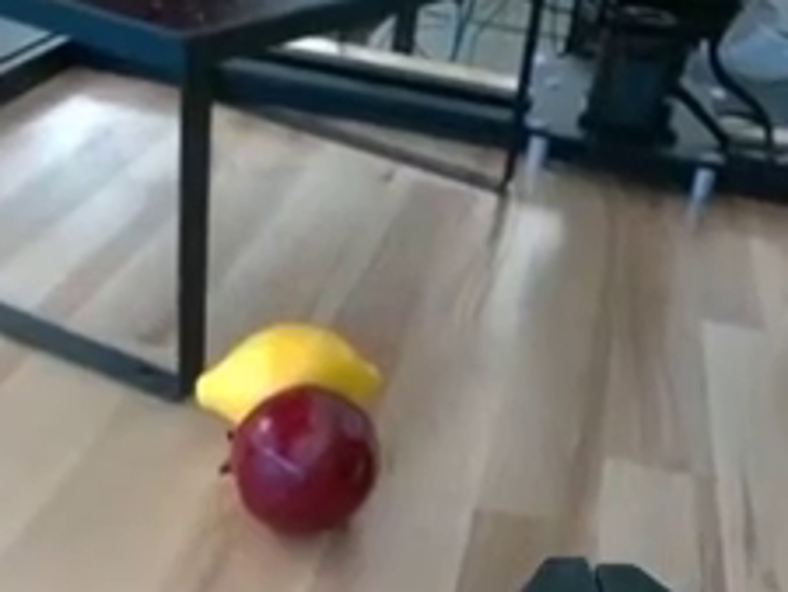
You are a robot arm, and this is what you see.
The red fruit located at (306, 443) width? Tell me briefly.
About 5 cm across.
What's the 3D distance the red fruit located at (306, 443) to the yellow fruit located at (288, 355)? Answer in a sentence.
That's roughly 6 cm.
